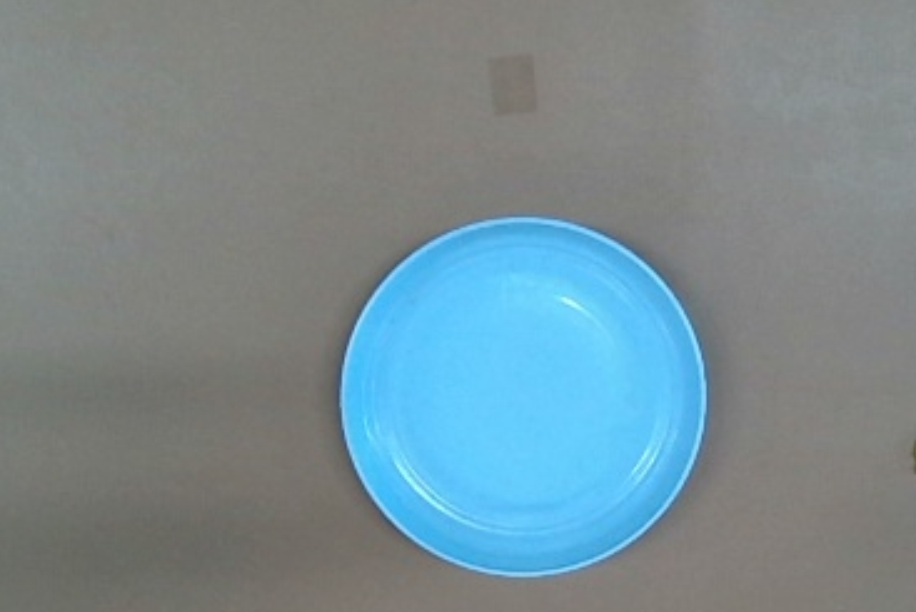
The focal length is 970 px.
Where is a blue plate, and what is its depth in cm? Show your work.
Pixel: (522, 370)
Opposite edges: (343, 397), (705, 397)
Size in the image = 705 - 343 = 362 px
Actual size ≈ 19.7 cm
Depth = focal length * actual size / size in the image = 970 * 19.7 / 362 = 52.8 cm
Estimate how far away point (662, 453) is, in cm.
54.3
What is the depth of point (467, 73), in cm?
51.7
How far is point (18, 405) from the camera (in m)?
0.545
